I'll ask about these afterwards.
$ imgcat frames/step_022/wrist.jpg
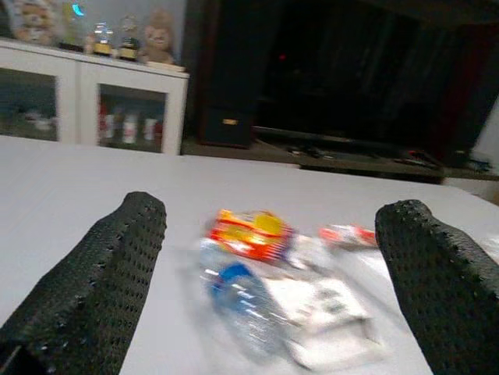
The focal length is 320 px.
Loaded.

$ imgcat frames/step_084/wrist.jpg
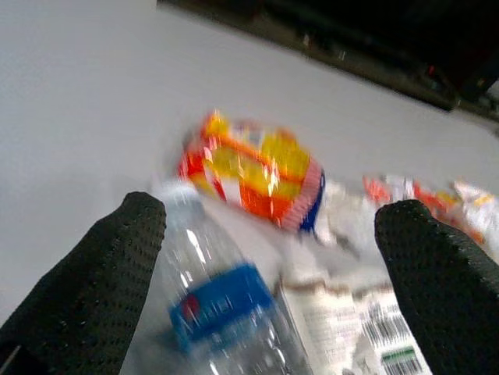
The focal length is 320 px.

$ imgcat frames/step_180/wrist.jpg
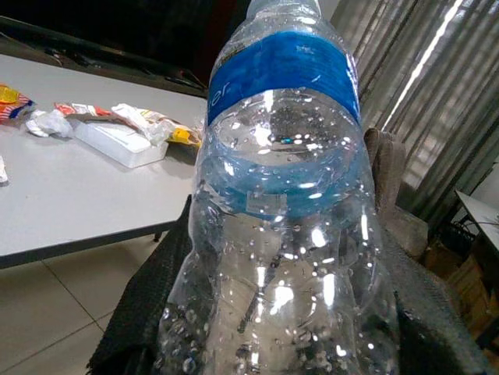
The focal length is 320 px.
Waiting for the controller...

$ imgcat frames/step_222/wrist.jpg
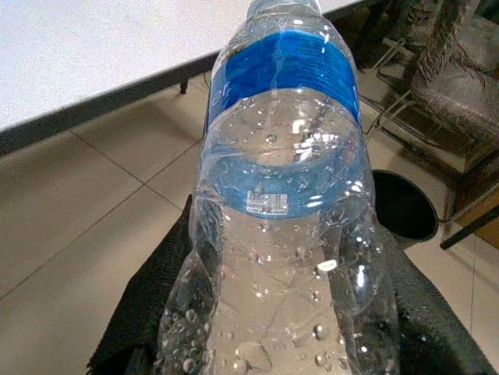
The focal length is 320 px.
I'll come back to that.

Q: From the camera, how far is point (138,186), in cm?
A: 99.6 centimeters.
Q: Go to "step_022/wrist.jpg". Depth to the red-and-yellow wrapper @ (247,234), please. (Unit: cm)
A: 47.9 centimeters.
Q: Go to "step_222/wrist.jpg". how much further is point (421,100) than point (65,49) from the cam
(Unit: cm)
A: 81.4 centimeters.
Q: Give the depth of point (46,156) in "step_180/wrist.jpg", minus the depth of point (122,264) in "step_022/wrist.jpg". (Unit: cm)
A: 37.8 centimeters.
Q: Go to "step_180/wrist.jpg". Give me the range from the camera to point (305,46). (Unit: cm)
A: 8.4 centimeters.
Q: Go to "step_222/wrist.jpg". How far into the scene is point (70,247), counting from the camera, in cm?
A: 83.1 centimeters.
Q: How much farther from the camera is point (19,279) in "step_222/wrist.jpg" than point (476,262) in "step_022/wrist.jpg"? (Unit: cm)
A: 69.6 centimeters.
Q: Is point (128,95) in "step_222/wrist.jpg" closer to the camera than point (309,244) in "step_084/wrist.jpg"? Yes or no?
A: Yes.
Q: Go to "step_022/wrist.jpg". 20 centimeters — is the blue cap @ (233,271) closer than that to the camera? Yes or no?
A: No.
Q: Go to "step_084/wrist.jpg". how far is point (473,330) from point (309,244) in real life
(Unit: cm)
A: 21.2 centimeters.
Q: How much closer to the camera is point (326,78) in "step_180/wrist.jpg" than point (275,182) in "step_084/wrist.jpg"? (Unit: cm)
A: 19.7 centimeters.
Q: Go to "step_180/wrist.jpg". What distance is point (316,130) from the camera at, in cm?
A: 7.4 centimeters.
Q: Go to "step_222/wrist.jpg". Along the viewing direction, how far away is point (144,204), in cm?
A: 95.7 centimeters.
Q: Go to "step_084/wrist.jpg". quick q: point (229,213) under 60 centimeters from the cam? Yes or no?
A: Yes.
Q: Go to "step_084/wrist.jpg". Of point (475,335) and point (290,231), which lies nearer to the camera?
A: Point (475,335).
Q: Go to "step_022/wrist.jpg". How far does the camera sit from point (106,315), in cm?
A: 6.3 centimeters.
